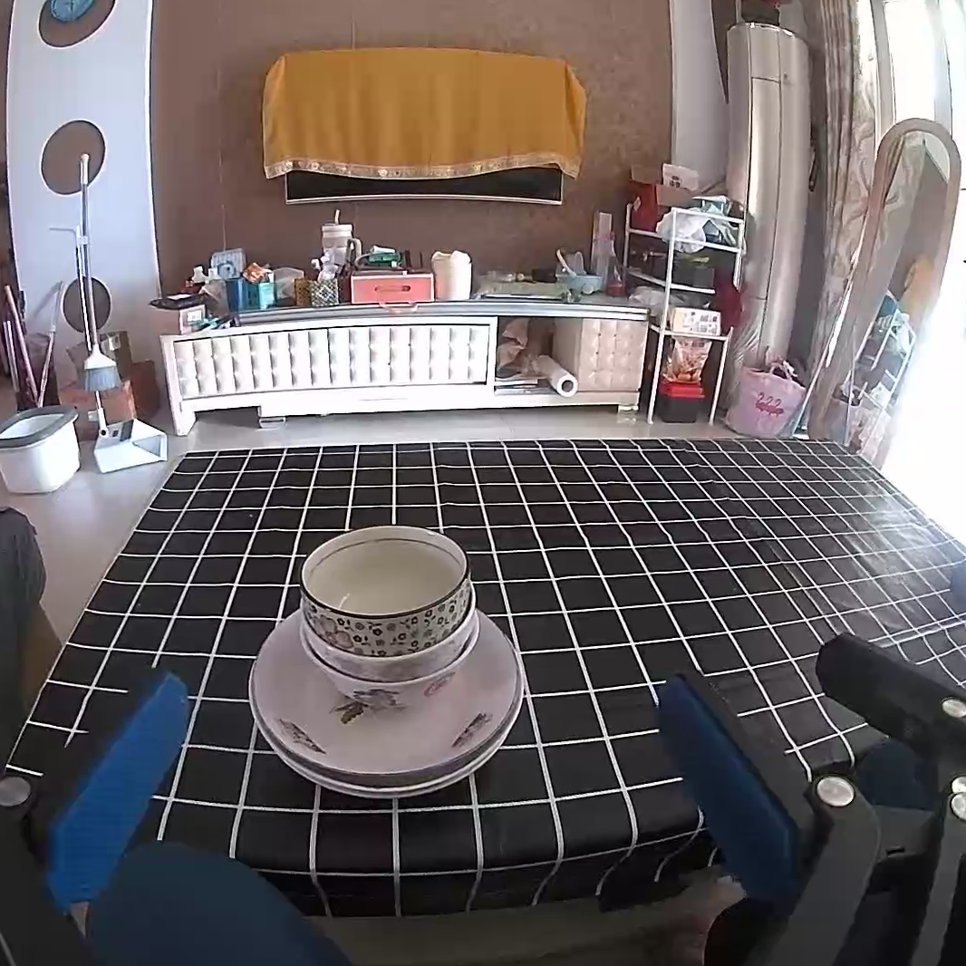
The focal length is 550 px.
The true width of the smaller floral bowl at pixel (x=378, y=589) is 10.2 centimetres.
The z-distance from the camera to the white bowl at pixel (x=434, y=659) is 30.9 centimetres.
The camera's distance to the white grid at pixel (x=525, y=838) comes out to 29.4 centimetres.
